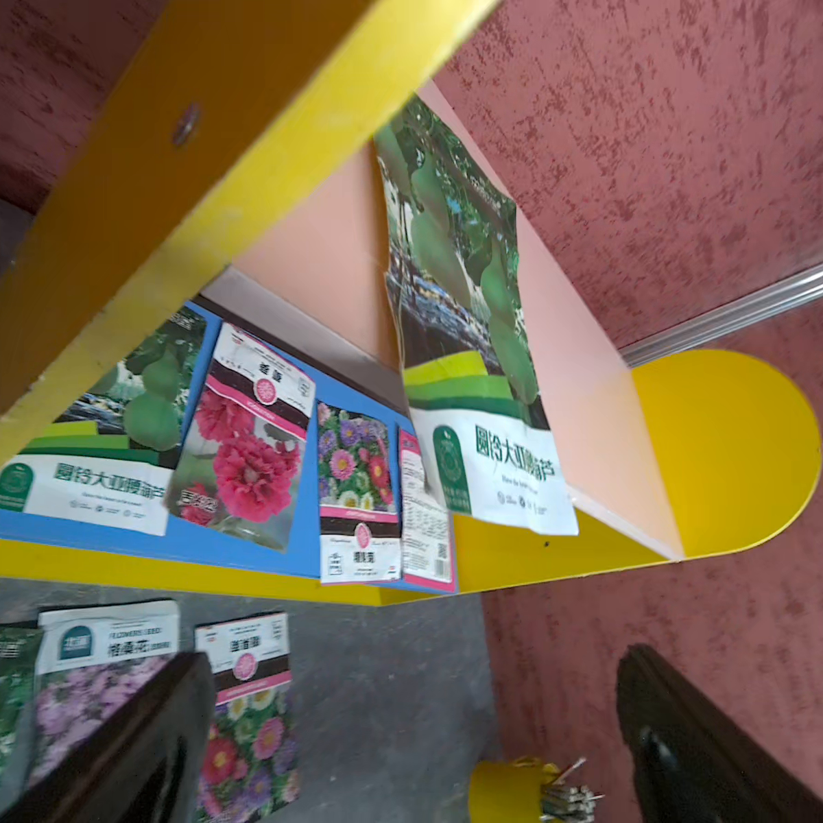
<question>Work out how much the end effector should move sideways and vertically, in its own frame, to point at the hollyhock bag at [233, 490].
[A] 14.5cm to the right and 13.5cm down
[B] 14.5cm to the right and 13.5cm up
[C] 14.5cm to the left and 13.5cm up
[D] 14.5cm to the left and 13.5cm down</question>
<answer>D</answer>
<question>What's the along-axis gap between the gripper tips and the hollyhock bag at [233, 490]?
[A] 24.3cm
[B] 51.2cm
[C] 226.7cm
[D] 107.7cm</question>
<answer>A</answer>
